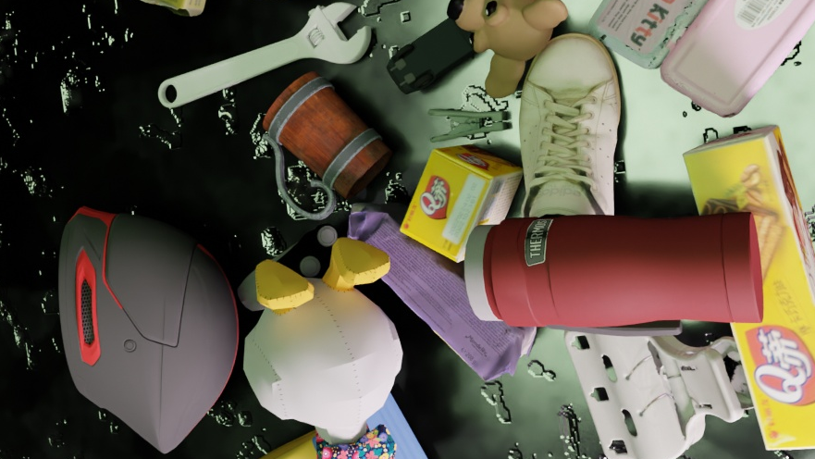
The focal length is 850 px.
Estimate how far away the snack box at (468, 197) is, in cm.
77.1
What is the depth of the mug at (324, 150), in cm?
84.7
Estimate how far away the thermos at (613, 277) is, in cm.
63.7
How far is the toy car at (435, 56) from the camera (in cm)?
80.7
